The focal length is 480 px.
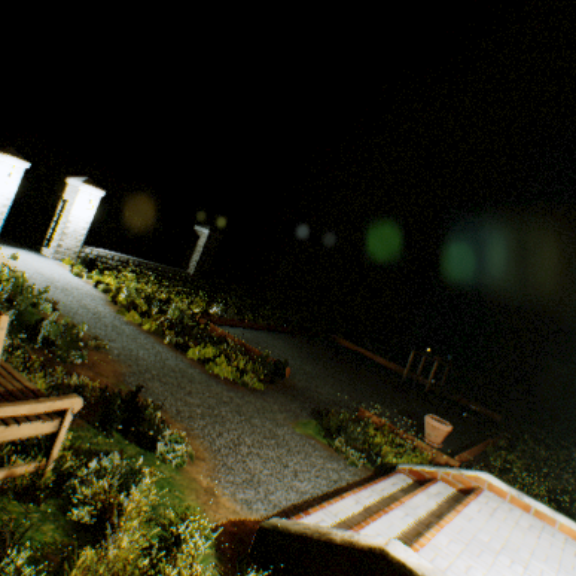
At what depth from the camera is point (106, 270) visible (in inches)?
541

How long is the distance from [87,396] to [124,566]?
9.12ft

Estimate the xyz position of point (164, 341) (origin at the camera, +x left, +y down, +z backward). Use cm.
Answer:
(250, 103, -961)

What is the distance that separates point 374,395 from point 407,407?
0.89m

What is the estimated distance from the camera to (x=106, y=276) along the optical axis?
12.9 metres

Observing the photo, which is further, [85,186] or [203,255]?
[203,255]

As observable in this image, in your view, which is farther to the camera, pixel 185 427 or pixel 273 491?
pixel 185 427

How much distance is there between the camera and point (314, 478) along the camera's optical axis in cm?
630

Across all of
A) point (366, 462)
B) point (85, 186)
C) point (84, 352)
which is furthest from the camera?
point (85, 186)

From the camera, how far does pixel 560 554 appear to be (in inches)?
218

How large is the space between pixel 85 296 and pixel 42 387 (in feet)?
17.7

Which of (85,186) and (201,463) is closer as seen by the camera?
(201,463)

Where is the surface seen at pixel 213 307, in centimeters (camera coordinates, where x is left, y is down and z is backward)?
(224, 52, -1413)

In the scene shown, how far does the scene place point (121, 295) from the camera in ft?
37.5

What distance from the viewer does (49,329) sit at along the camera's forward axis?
711cm

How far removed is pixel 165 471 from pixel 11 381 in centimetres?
178

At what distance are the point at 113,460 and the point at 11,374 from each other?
1.23 meters

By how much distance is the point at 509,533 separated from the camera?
552 centimetres

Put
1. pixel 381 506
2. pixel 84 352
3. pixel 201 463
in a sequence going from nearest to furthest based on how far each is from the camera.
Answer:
pixel 201 463 < pixel 381 506 < pixel 84 352

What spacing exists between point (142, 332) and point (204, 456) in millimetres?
4492

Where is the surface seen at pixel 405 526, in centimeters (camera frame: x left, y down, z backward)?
(-113, 230, -514)

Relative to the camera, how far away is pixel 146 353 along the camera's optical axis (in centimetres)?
829

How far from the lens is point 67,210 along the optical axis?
13104mm
